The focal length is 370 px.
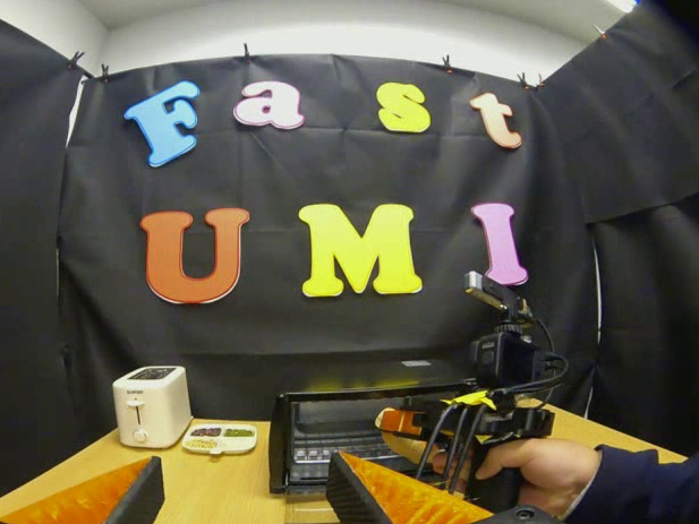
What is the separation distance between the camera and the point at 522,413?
0.235 m

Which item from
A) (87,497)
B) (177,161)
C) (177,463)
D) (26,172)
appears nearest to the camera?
(87,497)

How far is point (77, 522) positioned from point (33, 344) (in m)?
0.915

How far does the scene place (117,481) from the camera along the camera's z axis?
0.085 m

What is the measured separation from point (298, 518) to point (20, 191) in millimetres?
1031

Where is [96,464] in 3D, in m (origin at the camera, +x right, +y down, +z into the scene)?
(-0.387, 0.372, 0.387)

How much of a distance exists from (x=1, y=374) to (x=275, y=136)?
1.053 m

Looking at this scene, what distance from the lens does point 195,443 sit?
1.750 ft

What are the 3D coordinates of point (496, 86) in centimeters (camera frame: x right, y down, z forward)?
(68.0, -83.8, 127.6)

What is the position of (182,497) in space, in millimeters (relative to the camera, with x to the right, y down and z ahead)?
(-206, 366, 355)

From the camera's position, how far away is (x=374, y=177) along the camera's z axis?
3.430 feet

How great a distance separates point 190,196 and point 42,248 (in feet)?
1.478

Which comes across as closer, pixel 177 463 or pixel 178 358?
pixel 177 463

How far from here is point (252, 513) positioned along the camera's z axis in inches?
13.55

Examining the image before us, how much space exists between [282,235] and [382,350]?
0.430m

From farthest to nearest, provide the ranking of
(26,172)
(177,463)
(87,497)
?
(26,172), (177,463), (87,497)

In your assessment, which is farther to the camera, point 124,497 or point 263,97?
point 263,97

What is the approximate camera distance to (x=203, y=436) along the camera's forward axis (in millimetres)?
566

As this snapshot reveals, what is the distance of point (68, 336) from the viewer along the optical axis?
73.9 cm

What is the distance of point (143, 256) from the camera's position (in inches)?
33.60

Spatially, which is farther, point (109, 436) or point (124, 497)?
point (109, 436)

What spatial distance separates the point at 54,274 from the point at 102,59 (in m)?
1.134

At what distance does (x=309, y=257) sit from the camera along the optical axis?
3.108 ft
